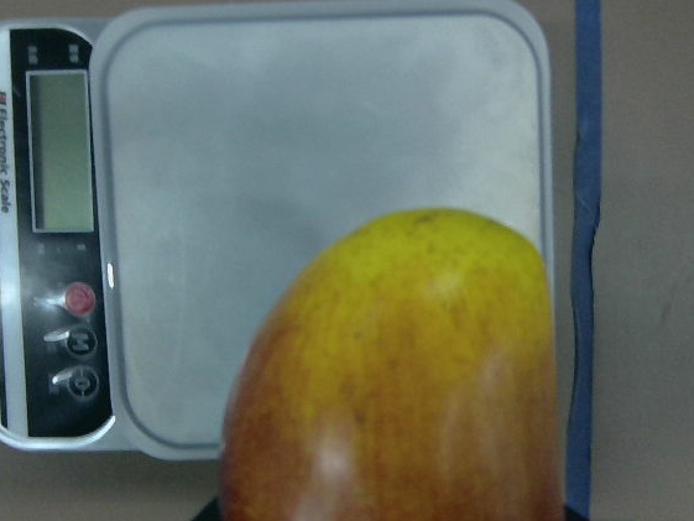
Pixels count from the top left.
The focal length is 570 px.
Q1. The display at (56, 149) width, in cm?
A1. ~2.0 centimeters

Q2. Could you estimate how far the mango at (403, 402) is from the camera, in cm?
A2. ~10.2 centimeters

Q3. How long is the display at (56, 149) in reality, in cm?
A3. ~5.5 centimeters

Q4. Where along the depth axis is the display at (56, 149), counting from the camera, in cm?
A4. ~19.4 centimeters

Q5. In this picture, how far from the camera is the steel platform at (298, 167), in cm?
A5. ~18.1 centimeters

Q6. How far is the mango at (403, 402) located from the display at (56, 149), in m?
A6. ~0.154 meters

